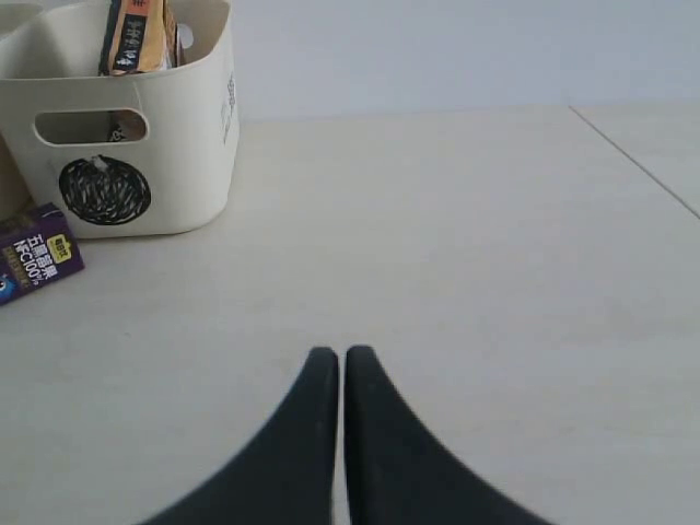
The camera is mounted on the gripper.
How far does the camera sit from the surface at [650, 177]? Reply in plain English.
Answer: The surface at [650, 177] sits 20.9 inches from the camera.
How much distance separates the camera from the surface at [610, 380]? Reply in plain English.
Answer: From the look of it, the surface at [610, 380] is 13.1 inches from the camera.
camera to the surface at [641, 28] distance pls
Reply in plain English.
Answer: From the look of it, the surface at [641, 28] is 24.9 inches from the camera.
